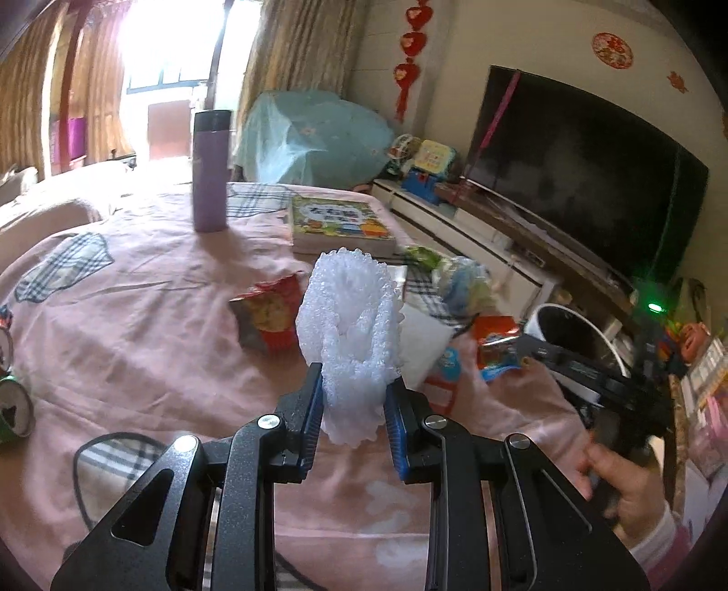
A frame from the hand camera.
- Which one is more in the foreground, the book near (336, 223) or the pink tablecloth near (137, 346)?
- the pink tablecloth
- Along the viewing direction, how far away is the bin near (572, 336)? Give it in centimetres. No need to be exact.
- 38 cm
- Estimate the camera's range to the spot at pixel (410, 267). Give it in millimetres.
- 413 mm
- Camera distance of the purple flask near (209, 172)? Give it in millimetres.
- 349 mm
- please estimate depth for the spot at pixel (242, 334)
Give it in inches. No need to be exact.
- 9 in
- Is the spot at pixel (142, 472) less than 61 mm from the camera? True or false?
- false
